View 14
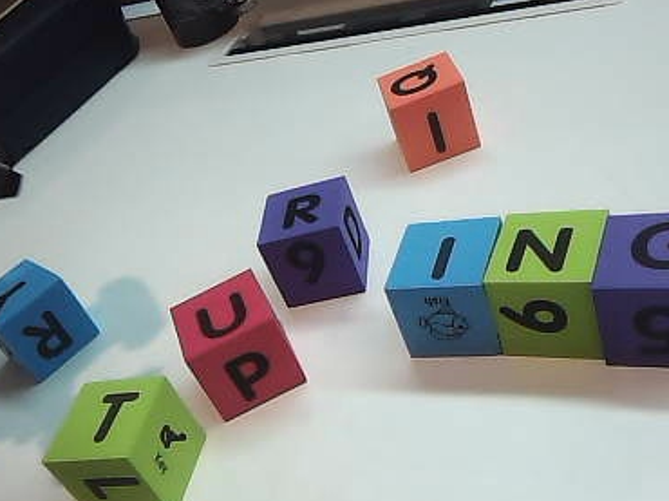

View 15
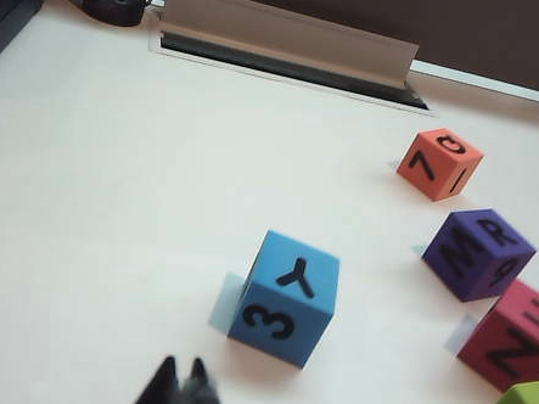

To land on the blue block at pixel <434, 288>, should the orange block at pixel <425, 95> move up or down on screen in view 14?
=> Down
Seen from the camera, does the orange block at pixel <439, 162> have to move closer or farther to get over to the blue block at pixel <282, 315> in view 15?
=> Closer
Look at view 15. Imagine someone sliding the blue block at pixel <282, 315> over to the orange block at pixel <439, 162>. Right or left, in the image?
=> Right
